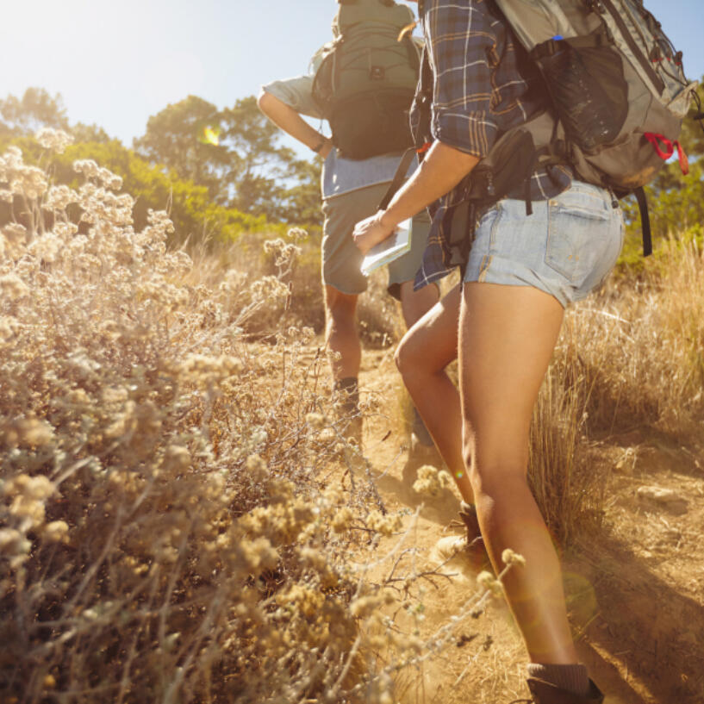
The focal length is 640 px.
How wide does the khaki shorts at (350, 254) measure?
42.1 cm
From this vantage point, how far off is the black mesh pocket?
113.7 cm
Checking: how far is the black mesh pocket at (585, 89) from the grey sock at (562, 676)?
103.6 cm
